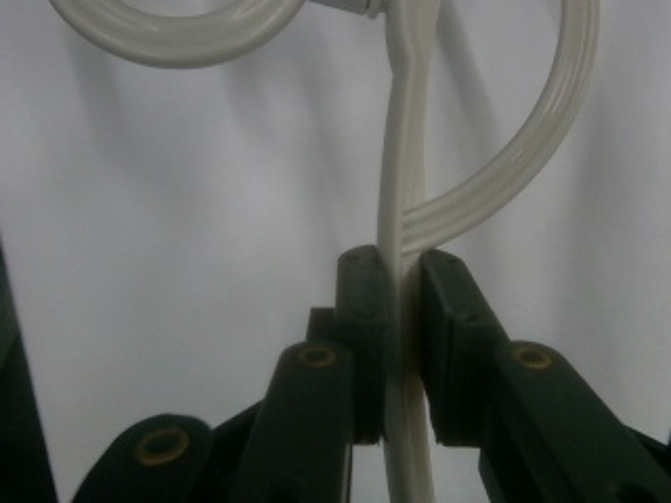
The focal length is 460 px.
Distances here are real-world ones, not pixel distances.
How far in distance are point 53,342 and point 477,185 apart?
140 mm

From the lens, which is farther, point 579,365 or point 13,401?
point 13,401

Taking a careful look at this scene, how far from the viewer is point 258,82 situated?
16.0 centimetres

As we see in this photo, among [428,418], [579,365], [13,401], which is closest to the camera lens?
[428,418]

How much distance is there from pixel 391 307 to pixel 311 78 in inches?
4.08

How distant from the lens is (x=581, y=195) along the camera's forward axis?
0.515 ft

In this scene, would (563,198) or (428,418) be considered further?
(563,198)

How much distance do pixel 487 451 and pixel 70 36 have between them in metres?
0.181

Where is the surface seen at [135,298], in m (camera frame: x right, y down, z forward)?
(-0.065, 0.015, 0.152)

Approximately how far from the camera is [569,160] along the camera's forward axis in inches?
6.24

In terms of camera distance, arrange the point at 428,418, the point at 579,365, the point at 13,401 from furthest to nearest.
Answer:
the point at 13,401, the point at 579,365, the point at 428,418

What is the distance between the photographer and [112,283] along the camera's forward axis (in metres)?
0.152

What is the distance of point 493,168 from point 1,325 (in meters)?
0.233

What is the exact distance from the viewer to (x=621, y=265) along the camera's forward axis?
0.507 feet

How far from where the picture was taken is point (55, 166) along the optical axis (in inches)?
6.13

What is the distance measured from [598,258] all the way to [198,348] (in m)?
0.140

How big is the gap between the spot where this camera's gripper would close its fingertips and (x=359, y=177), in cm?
5.6

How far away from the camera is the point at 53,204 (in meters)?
0.154

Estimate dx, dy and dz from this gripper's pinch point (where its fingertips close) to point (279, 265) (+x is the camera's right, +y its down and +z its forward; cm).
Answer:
(-3.2, -0.2, 4.2)

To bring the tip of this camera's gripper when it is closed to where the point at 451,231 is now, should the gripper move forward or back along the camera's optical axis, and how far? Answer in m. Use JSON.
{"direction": "back", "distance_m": 0.024}

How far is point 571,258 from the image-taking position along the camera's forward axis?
0.507 feet

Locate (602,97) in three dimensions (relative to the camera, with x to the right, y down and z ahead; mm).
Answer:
(97, -56, 161)

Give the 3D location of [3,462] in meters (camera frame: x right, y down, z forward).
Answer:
(-0.154, 0.098, 0.216)

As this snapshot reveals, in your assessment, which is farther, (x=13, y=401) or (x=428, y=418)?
(x=13, y=401)

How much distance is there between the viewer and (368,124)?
6.26 inches

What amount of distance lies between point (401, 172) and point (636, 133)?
123mm

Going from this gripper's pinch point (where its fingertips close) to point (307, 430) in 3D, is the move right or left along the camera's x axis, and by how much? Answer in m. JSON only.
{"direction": "left", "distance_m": 0.017}
